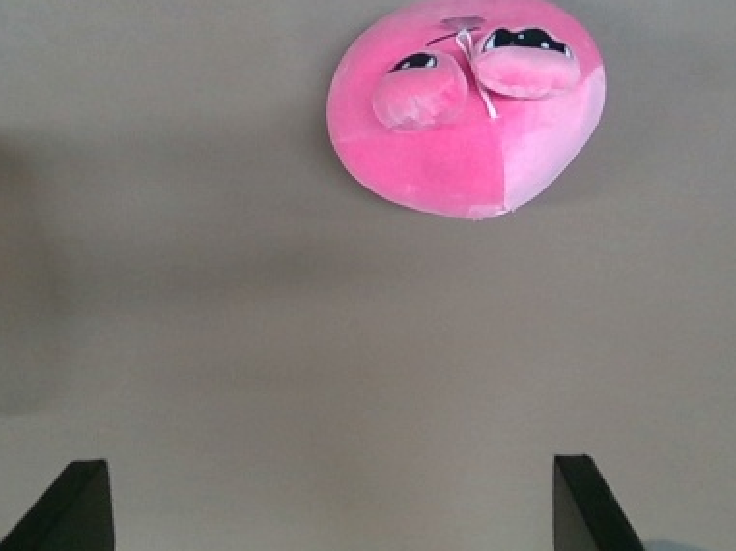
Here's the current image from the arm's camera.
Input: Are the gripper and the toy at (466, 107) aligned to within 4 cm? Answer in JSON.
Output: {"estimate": false}
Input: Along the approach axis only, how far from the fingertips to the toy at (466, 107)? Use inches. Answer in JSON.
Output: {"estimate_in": 10.6}
